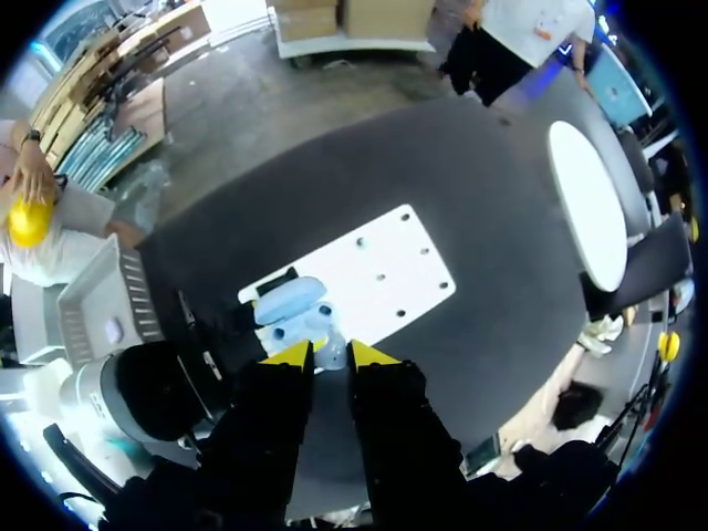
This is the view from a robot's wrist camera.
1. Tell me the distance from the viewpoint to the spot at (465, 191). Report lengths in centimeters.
37 centimetres.
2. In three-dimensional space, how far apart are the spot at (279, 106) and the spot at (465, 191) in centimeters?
134 centimetres.
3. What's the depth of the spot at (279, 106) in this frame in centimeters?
122 centimetres.
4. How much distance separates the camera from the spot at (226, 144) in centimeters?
117 centimetres.
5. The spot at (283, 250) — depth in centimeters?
34 centimetres.
